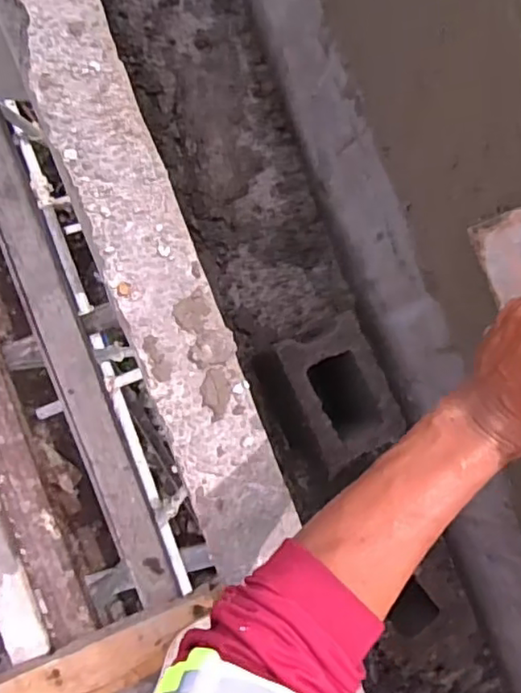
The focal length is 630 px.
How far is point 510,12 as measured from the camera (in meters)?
0.428

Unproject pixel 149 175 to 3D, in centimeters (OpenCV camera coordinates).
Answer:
(-10.5, -16.1, 59.6)

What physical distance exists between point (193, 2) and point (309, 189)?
0.319 m

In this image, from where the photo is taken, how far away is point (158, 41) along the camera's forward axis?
36.08 inches

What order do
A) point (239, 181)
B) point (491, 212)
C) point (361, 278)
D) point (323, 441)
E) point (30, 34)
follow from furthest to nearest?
1. point (239, 181)
2. point (361, 278)
3. point (323, 441)
4. point (30, 34)
5. point (491, 212)

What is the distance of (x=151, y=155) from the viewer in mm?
599

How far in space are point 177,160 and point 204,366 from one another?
42.9 centimetres

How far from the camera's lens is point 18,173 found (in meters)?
1.280

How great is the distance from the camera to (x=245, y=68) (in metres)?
0.915

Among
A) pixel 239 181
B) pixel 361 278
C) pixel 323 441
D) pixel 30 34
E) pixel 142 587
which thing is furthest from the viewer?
pixel 142 587

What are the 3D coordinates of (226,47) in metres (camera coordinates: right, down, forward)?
(-0.048, -0.427, 0.909)

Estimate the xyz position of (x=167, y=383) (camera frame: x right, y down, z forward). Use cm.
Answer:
(-8.6, 3.5, 58.3)

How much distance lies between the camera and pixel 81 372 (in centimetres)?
126.3

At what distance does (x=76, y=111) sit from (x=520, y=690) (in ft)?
2.889

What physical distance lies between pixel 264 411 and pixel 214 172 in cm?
35.0

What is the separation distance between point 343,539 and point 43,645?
3.350ft

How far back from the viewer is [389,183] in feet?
2.144

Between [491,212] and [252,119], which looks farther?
[252,119]

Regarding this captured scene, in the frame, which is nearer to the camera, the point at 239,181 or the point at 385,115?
the point at 385,115

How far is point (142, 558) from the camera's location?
48.76 inches

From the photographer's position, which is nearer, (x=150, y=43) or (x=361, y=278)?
(x=361, y=278)

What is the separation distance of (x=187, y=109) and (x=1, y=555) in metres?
0.896

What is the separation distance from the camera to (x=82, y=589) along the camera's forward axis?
1.229 m
